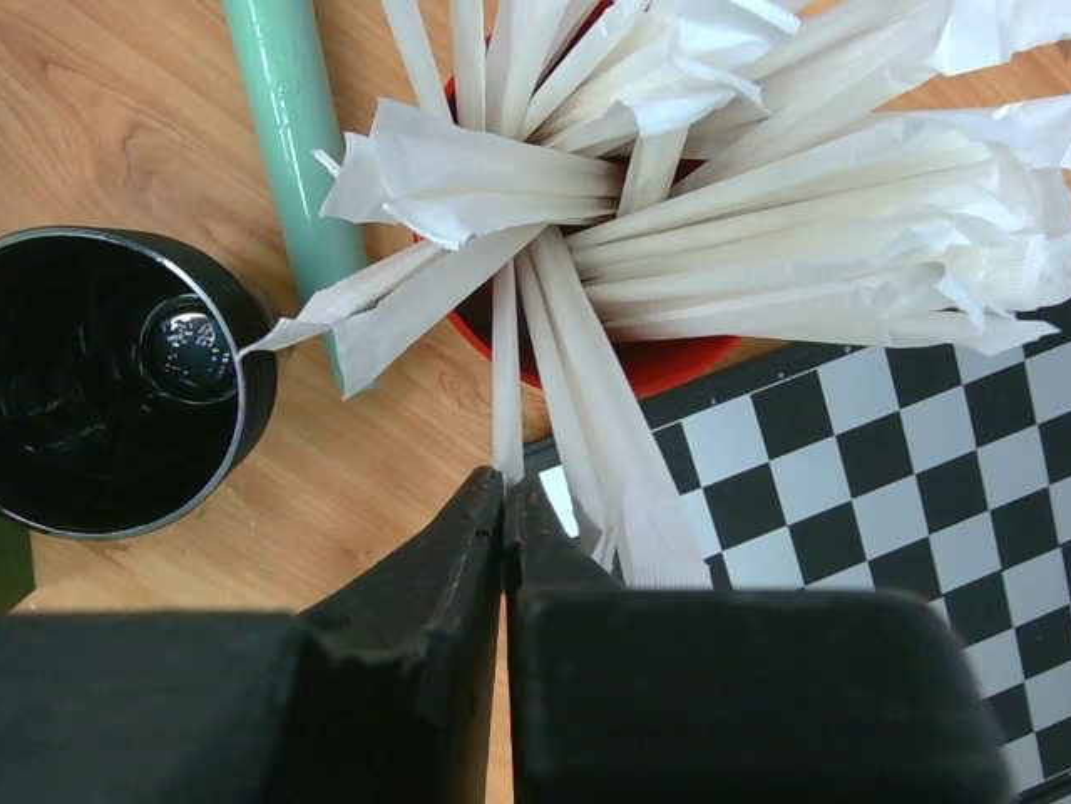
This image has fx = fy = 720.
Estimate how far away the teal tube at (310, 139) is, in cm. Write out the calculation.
Actual size ≈ 3.2 cm
Edges: (262, 152), (340, 132)
Apparent size = √((340 - 262)² + (152 - 132)²) = 81 px
Distance = focal length · actual size / apparent size = 720 · 3.2 / 81 = 28.4 cm
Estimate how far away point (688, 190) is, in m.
0.18
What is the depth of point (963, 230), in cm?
11.9
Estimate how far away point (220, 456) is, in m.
0.25
